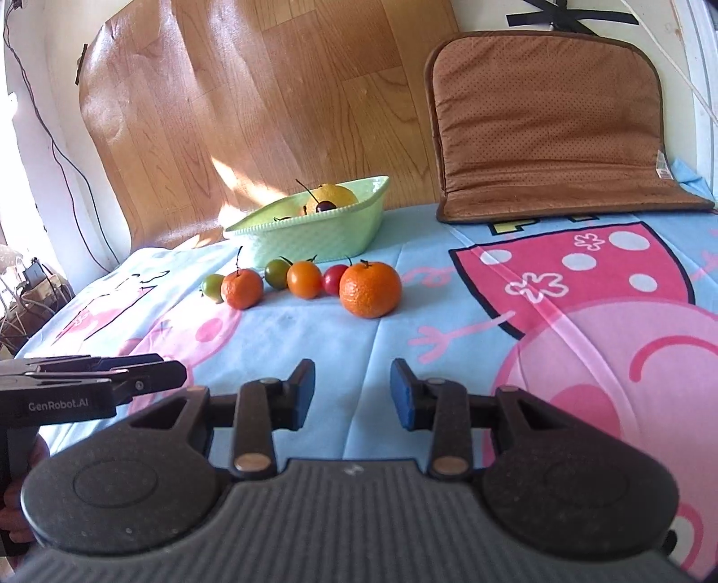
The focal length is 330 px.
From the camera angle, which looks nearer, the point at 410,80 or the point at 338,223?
the point at 338,223

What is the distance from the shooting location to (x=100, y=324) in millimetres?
367

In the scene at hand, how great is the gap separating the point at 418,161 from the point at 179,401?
0.47 meters

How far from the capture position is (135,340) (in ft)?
0.96

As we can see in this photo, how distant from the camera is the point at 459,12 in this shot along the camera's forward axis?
32.1 cm

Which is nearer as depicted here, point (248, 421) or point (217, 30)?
point (248, 421)

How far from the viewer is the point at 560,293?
7.38 inches

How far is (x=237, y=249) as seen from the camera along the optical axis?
473mm

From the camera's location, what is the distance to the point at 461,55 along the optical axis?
34.6 cm

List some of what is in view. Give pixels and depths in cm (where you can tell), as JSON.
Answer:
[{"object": "dark cherry", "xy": [326, 206]}, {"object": "brown cushion", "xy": [548, 124], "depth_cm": 36.2}, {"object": "light green bowl", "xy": [313, 232], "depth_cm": 31.7}]

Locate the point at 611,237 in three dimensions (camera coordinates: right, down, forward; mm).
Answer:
(230, -44, 226)

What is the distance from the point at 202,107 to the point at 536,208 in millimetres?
535

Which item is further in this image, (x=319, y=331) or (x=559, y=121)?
(x=559, y=121)

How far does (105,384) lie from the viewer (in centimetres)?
12.9

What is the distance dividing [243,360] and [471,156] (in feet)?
1.28

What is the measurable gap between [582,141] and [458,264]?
1.069 feet

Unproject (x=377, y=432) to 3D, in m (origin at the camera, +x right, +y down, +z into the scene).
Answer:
(0.012, 0.067, 0.144)

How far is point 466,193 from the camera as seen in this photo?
1.388ft
